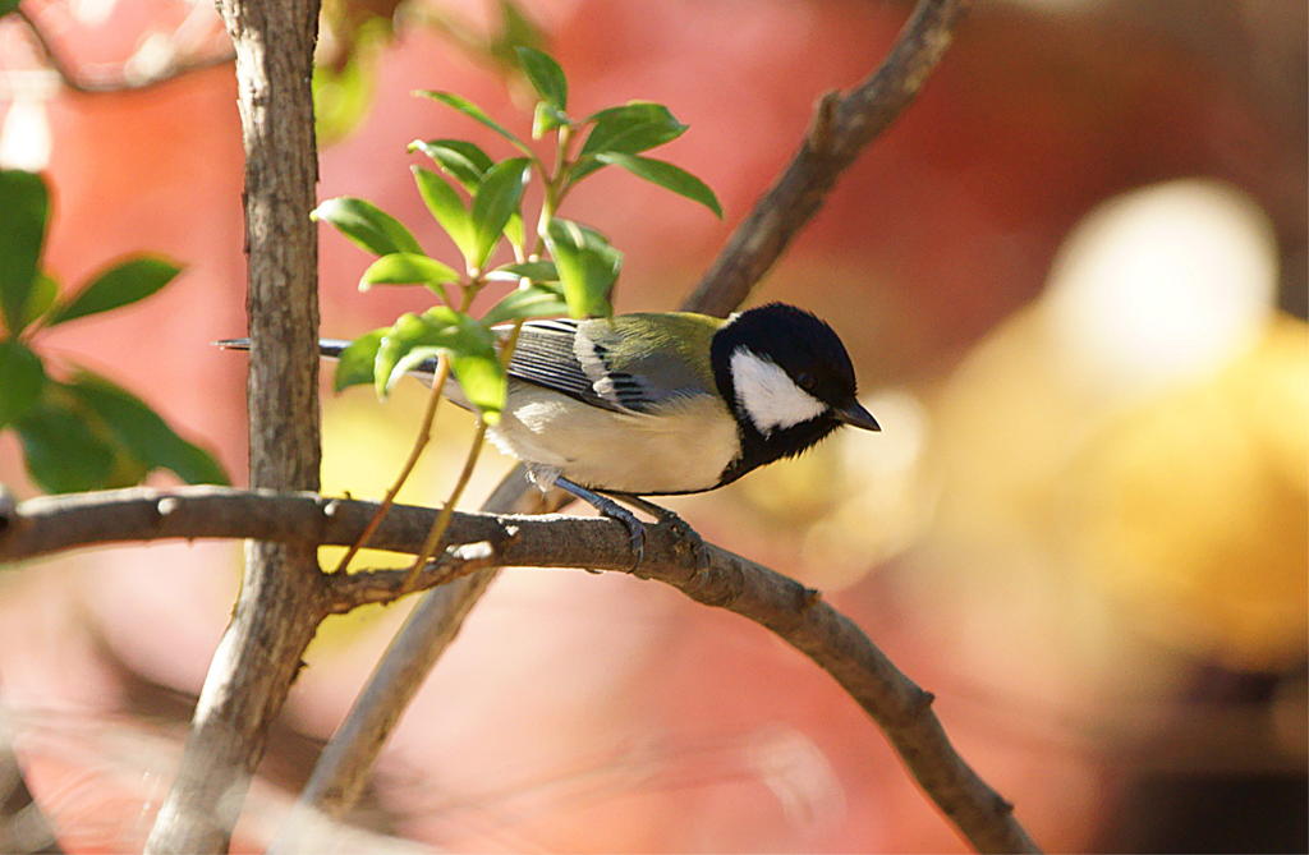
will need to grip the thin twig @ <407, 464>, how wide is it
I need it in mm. 2
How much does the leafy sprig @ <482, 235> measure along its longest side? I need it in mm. 120
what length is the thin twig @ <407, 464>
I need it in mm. 51
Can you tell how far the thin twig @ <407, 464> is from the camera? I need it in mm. 405
